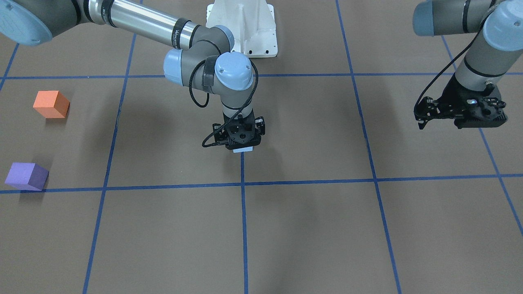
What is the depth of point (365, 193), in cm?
84.2
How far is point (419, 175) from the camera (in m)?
0.875
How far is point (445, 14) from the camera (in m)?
0.578
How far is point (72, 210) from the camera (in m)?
0.779
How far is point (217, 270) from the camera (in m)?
0.735
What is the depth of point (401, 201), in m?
0.839
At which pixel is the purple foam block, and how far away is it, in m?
(29, 176), 0.754 m
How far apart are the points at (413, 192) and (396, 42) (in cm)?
60.7
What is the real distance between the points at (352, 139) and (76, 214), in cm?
84.6
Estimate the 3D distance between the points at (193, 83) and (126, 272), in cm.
51.6
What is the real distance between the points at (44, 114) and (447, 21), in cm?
110.1
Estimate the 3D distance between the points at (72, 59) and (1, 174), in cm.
43.7
